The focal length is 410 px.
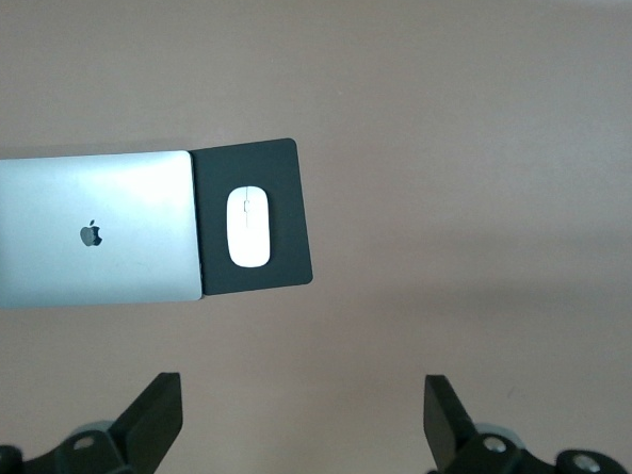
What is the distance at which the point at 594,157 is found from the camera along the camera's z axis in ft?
1.88

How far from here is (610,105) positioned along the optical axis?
56.5 cm

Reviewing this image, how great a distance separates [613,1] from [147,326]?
799 millimetres

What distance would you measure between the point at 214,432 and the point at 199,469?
6.4 centimetres

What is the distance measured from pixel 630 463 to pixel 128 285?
0.80 m

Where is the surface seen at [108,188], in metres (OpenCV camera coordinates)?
(-0.289, -0.068, 0.582)

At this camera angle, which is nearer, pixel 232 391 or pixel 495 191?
pixel 495 191

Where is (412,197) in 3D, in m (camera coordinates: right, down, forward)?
(0.138, -0.056, 0.584)

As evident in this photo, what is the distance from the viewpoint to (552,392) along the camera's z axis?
0.61 meters

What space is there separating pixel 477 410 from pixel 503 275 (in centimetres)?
21.0

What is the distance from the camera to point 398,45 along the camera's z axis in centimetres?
56.4

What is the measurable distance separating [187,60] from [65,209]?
0.27 meters

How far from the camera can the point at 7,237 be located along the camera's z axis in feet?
1.94

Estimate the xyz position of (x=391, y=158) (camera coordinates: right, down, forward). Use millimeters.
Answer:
(107, -111, 579)

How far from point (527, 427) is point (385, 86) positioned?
0.55 metres

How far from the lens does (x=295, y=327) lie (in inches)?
23.86

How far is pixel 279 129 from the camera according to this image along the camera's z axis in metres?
0.58

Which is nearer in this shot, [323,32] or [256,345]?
[323,32]

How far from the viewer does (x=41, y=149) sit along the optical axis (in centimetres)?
58.9

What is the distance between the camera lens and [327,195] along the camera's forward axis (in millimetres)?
587

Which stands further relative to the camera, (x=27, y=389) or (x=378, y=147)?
(x=27, y=389)
